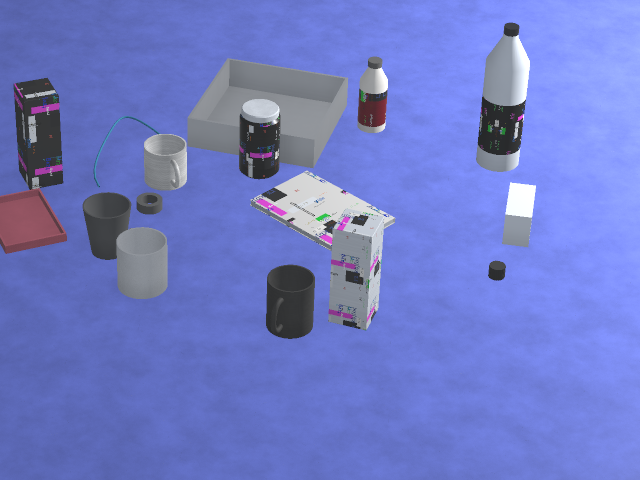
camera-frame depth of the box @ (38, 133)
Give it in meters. ~3.49 m
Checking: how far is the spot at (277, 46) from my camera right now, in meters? ~4.09 m
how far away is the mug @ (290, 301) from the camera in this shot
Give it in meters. ~3.13 m
